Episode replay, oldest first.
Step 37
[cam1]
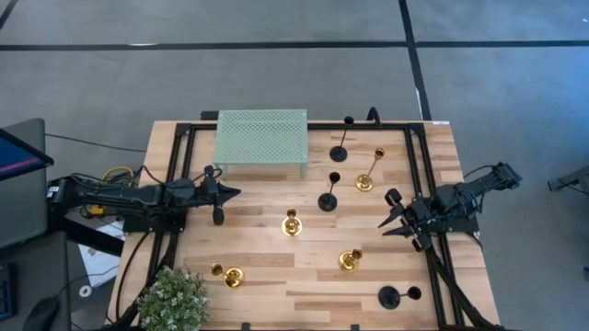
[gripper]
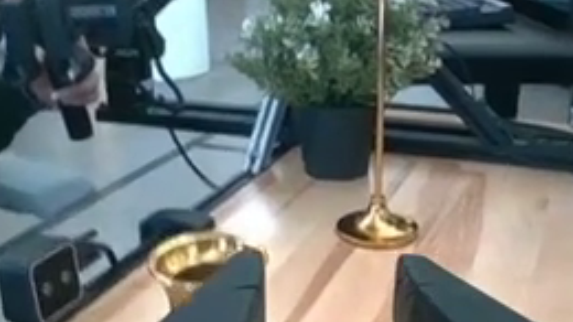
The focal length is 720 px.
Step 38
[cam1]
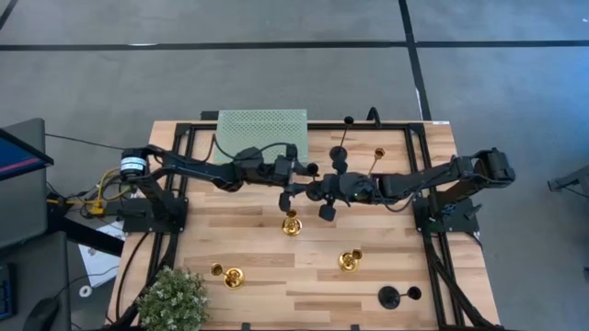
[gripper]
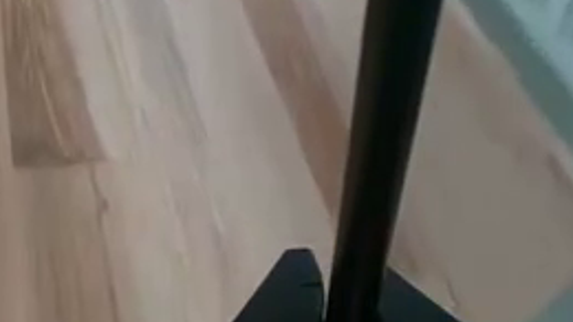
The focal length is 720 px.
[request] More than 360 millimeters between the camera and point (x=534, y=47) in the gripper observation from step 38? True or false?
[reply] False
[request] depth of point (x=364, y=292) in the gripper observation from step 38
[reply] About 79 millimeters from the camera.
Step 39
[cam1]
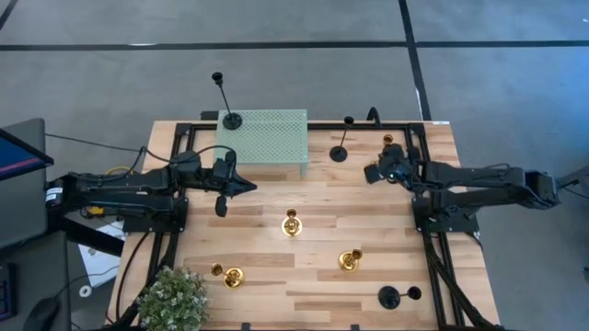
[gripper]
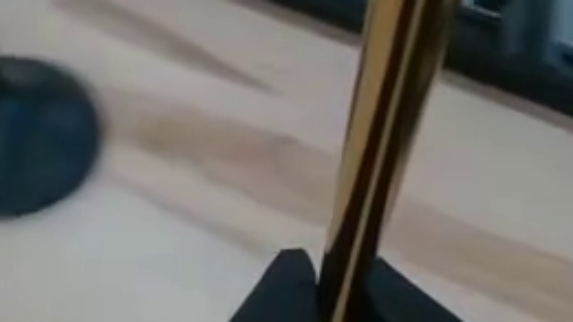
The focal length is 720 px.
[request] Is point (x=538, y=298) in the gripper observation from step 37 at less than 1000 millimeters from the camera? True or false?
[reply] True
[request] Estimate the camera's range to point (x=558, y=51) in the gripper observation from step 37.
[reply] Close to 1018 millimeters.
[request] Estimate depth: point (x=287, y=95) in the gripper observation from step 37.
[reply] It's roughly 662 millimeters from the lens.
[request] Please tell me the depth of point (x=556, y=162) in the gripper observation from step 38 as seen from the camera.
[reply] I'd say 370 millimeters.
